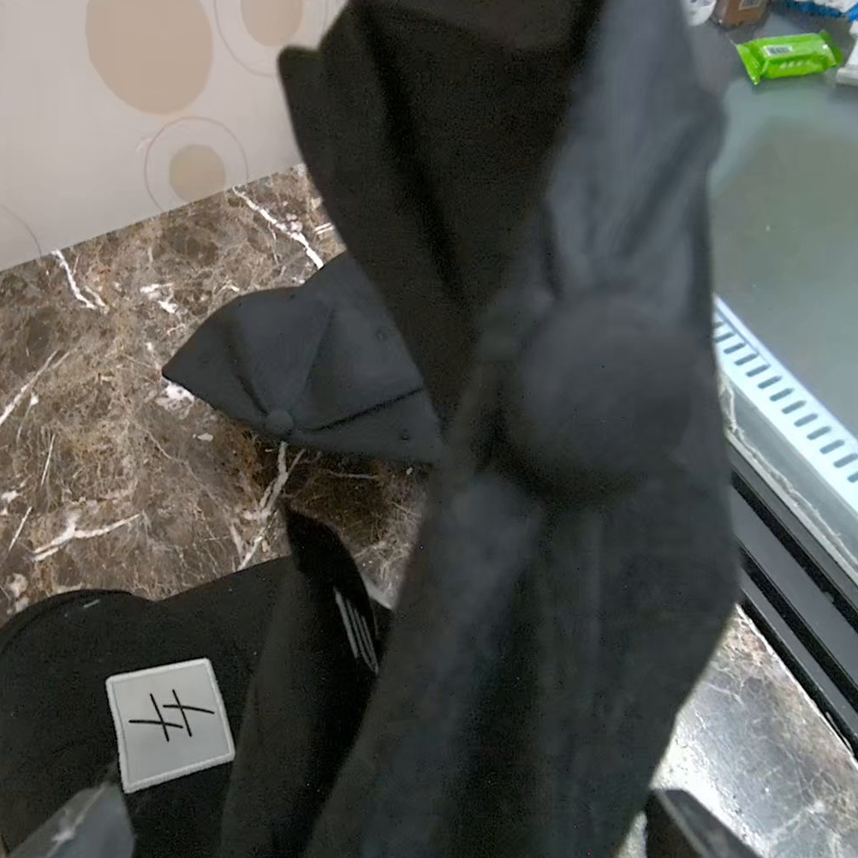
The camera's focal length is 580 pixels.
Considering only straight-line distance, is the white tag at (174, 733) more than 0.4 metres from the gripper's fingertips? (Y/N)
N

Which direction on screen, down or up, brings the black cap at (299, 361) to the white tag?
down

Which direction must the black cap at (299, 361) be moved, horizontally, to be centred in the photograph?
right

